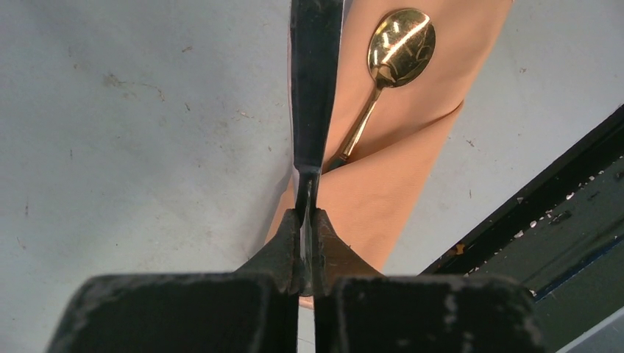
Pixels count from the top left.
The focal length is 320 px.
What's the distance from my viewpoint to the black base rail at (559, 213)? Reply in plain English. Estimated at 24.4 cm.
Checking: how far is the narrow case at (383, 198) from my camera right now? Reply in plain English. That's 21.9 cm.
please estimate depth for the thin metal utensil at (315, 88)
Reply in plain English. Roughly 10.8 cm.
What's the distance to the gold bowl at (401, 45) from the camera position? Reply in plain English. Its depth is about 19.4 cm.
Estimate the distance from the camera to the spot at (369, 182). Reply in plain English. Depth: 21.4 cm.
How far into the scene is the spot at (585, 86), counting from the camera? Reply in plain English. About 21.9 cm.
